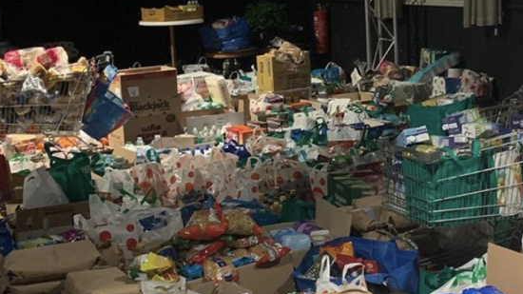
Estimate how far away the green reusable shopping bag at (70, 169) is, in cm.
509.0
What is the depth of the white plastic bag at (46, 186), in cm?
487.5
